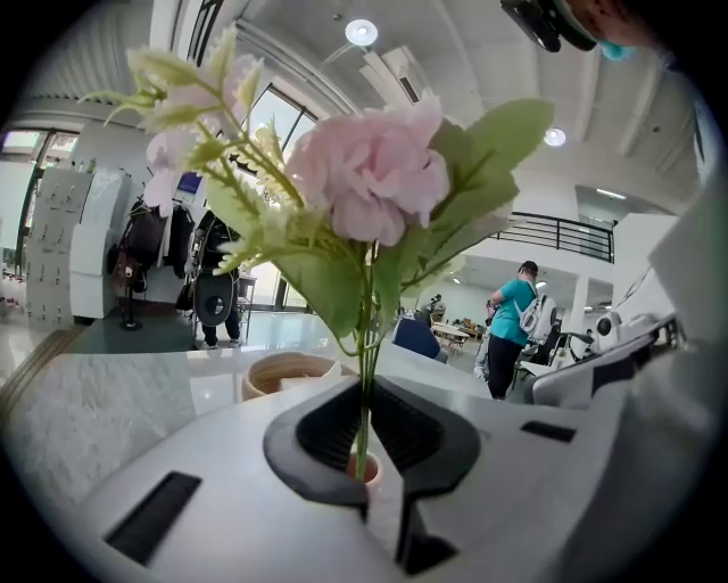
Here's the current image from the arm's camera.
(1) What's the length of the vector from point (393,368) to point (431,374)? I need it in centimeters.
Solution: approx. 16.2 centimeters
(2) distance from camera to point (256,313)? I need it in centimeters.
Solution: approx. 311.3 centimeters
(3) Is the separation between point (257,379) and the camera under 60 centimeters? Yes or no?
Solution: yes
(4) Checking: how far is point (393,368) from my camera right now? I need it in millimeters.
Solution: approx. 621 millimeters
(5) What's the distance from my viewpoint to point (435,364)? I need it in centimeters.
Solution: approx. 72.1 centimeters
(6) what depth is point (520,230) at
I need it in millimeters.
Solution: approx. 3412 millimeters
